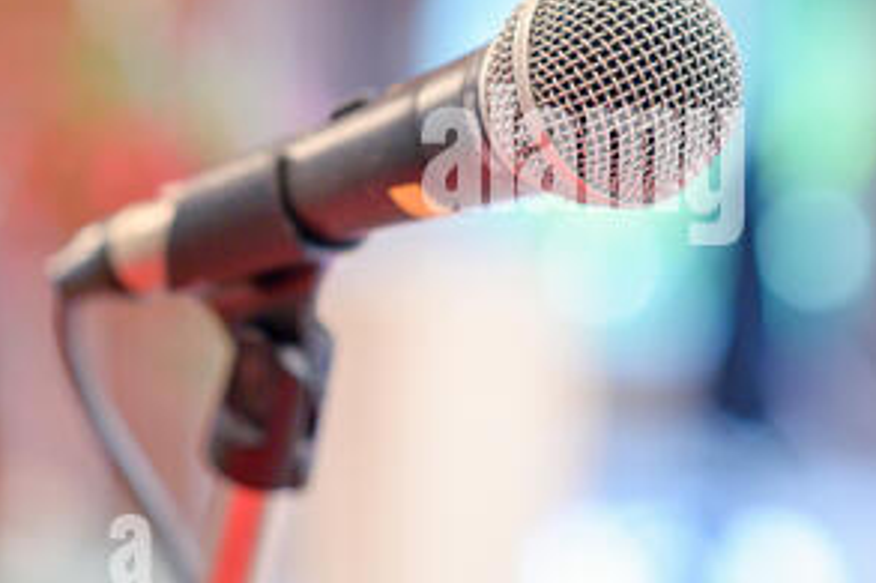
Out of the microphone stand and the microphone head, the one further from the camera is the microphone stand.
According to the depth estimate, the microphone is 28.5 centimetres from the camera.
